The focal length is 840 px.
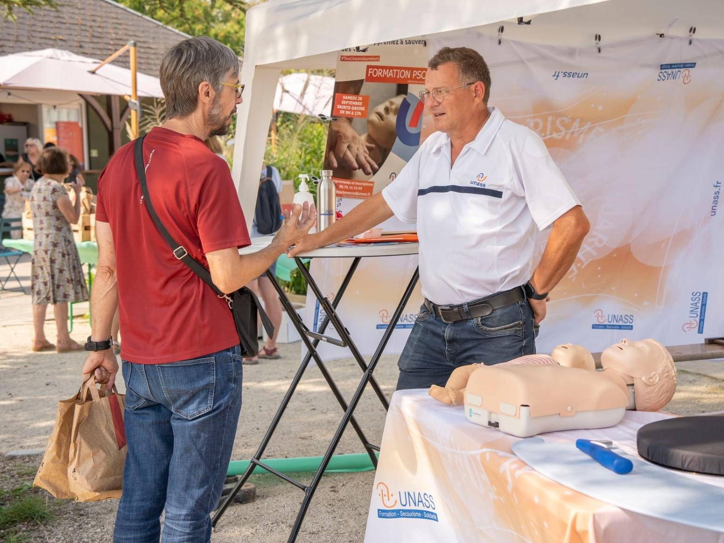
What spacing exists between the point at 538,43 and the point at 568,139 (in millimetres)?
546

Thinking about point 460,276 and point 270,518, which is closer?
point 460,276

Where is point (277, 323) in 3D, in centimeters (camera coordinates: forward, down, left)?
(701, 43, 70)

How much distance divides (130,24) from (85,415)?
17.2 meters

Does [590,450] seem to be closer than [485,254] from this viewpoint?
Yes

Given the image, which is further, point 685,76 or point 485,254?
point 685,76

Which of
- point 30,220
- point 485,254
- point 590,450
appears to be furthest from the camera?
point 30,220

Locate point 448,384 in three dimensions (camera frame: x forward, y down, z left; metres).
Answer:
(2.32, 0.31, -0.24)

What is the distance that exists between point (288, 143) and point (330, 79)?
4.12 m

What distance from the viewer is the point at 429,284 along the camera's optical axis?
10.0 ft

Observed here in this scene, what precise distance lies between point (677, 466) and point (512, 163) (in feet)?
4.55

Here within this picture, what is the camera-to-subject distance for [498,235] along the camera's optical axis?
9.49 ft

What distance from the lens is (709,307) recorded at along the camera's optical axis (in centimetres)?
482

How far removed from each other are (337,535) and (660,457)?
2.14 meters

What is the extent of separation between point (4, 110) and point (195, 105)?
16.9 meters

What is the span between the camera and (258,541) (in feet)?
11.8

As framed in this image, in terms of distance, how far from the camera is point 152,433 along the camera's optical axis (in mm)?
2450

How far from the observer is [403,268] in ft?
15.6

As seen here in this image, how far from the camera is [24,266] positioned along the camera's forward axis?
1259cm

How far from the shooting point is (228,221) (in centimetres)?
224

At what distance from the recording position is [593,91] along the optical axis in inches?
181

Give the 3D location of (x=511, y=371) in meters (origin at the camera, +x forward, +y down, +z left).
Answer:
(2.00, 0.24, -0.36)

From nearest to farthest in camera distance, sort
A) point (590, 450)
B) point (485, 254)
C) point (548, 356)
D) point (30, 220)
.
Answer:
1. point (590, 450)
2. point (548, 356)
3. point (485, 254)
4. point (30, 220)
